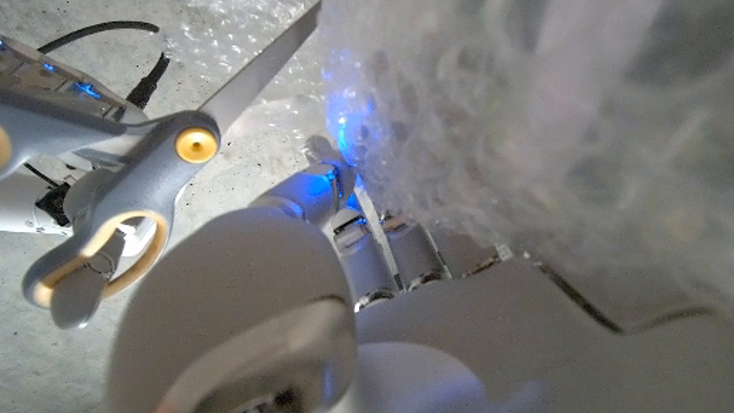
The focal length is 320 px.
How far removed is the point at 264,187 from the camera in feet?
3.069

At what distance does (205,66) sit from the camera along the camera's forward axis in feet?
2.231

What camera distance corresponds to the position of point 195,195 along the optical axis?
33.78 inches

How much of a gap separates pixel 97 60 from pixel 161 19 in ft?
0.420

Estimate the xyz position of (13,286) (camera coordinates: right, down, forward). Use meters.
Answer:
(-0.794, 0.166, 0.781)

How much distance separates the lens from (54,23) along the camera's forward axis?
551 mm

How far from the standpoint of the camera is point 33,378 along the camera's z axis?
0.950m

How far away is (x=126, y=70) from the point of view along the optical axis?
0.622 metres

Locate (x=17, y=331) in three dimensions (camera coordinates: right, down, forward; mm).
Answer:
(-853, 281, 851)

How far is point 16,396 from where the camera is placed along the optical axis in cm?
96.3

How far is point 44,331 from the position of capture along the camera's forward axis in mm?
879

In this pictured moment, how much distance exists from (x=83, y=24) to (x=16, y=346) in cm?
78.8
